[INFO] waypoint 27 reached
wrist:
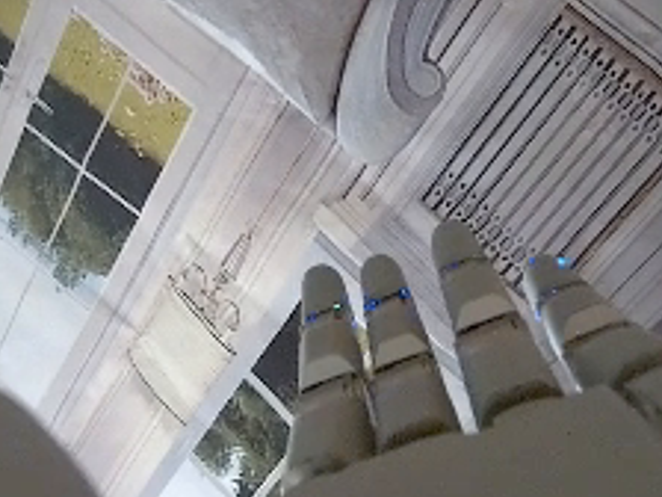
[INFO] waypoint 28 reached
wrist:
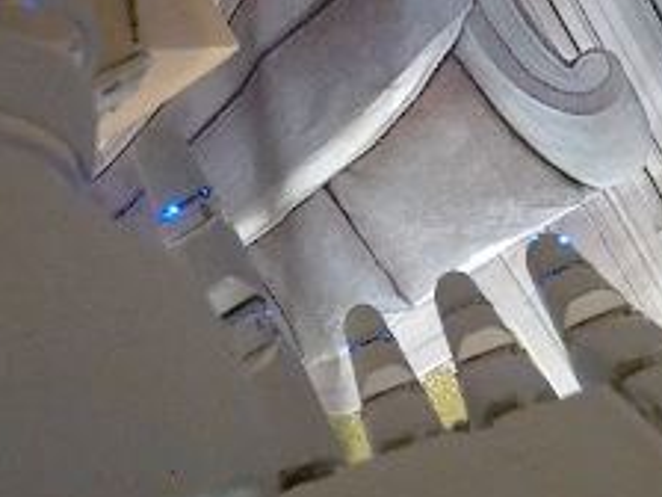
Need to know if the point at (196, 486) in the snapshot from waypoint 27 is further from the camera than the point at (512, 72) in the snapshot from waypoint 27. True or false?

true

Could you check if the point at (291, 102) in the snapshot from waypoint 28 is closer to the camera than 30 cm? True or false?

false

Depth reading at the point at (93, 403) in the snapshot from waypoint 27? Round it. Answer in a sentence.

The camera sees the point at (93, 403) in the snapshot from waypoint 27 at a depth of 79 cm.

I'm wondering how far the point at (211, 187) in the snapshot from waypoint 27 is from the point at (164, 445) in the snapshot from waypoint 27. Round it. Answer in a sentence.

The 3D distance between the point at (164, 445) in the snapshot from waypoint 27 and the point at (211, 187) in the snapshot from waypoint 27 comes to 28 cm.

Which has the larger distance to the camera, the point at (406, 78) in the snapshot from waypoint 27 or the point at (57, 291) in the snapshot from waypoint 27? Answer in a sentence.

Comparing the point at (406, 78) in the snapshot from waypoint 27 with the point at (57, 291) in the snapshot from waypoint 27, the object at greater depth is the point at (57, 291) in the snapshot from waypoint 27.

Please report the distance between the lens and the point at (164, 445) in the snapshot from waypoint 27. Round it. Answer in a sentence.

The point at (164, 445) in the snapshot from waypoint 27 has a depth from the camera of 75 cm.

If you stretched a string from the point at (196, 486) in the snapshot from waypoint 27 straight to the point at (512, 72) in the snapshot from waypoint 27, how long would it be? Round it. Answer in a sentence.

The vector from the point at (196, 486) in the snapshot from waypoint 27 to the point at (512, 72) in the snapshot from waypoint 27 has a length of 52 cm.

